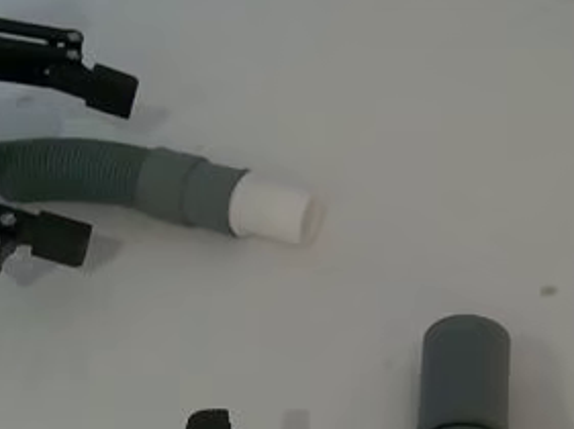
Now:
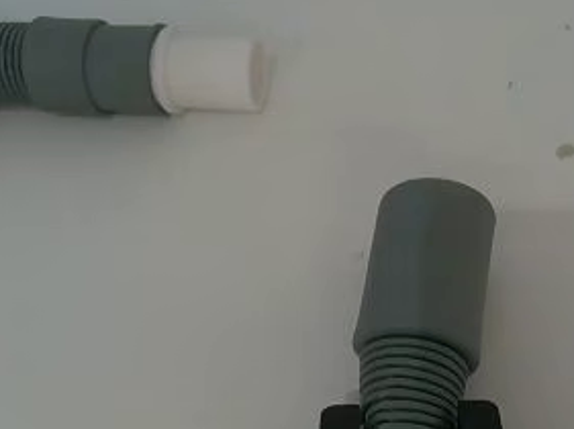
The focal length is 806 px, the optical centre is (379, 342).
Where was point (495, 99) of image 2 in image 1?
[496, 242]
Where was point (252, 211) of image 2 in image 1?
[305, 317]
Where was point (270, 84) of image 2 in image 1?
[321, 219]
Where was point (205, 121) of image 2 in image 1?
[268, 244]
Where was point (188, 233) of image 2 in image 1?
[255, 332]
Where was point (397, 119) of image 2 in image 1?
[420, 253]
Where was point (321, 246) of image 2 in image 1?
[360, 348]
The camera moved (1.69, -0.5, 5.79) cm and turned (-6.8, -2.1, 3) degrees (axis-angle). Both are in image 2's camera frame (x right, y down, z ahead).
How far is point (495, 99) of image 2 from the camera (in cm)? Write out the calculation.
Match in image 1: (496, 242)
Lens distortion: small
Corrected for the turn = (496, 242) rotated by (6.8, 2.1, -3) degrees = (521, 135)
Disparity in y = 135 − 99 = 36 px
Pixels from centre = 135 − 342 = -207 px
Depth = (focal length × move down − pixels from centre × move ahead) / disparity = (806 × (-0.5) − (-207) × 5.79) / 36 = (-403 − (-1198.53)) / 36 = 795.53 / 36 = 22.1 cm
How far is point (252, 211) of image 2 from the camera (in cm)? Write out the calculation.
Match in image 1: (305, 317)
Lens distortion: small
Corrected for the turn = (305, 317) rotated by (6.8, 2.1, -3) degrees = (330, 224)
Disparity in x = 330 − 252 = 78 px
Pixels from centre = 330 − 379 = -49 px
Depth = (focal length × move right − pixels from centre × move ahead) / disparity = (806 × 1.69 − (-49) × 5.79) / 78 = (1362.14 − (-283.71)) / 78 = 1645.85 / 78 = 21.1 cm
